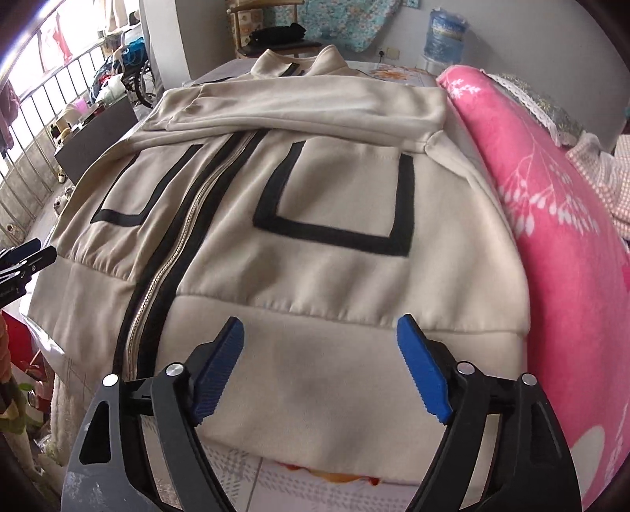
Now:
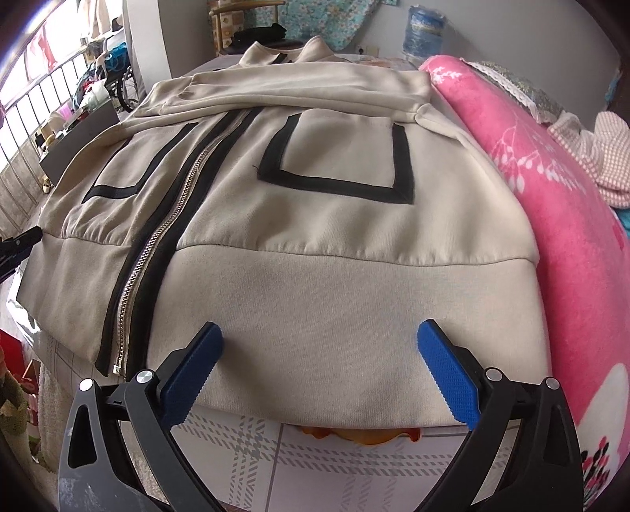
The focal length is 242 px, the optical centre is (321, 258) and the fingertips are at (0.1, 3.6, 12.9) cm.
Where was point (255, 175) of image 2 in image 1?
[250, 220]
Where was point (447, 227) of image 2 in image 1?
[438, 287]
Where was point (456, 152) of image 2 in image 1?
[464, 193]
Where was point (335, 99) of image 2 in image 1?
[341, 126]
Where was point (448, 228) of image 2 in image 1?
[439, 288]
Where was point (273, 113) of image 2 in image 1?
[277, 138]
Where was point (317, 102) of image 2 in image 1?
[323, 128]
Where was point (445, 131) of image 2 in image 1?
[454, 168]
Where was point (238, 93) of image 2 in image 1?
[243, 115]
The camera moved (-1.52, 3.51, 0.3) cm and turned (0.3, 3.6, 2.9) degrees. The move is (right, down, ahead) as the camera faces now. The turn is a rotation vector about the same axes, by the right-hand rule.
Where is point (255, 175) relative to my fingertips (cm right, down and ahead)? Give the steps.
Match in image 1: (250, 220)
Lens distortion: too large to triangulate
Estimated depth ≈ 15.8 cm
Right of the camera ≈ -4.6 cm
Down from the camera ≈ -5.8 cm
From the fingertips = (right, down, depth) − fingertips = (-4.6, -5.8, 15.8) − (0.1, 3.6, 12.9) = (-4.7, -9.4, 2.9) cm
Is that point where the fingertips would close? no
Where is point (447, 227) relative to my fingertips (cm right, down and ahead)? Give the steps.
Match in image 1: (438, 287)
Lens distortion: too large to triangulate
Estimated depth ≈ 13.6 cm
Right of the camera ≈ 7.8 cm
Down from the camera ≈ -2.0 cm
From the fingertips = (right, down, depth) − fingertips = (7.8, -2.0, 13.6) − (0.1, 3.6, 12.9) = (7.7, -5.6, 0.7) cm
Is that point where the fingertips would close? no
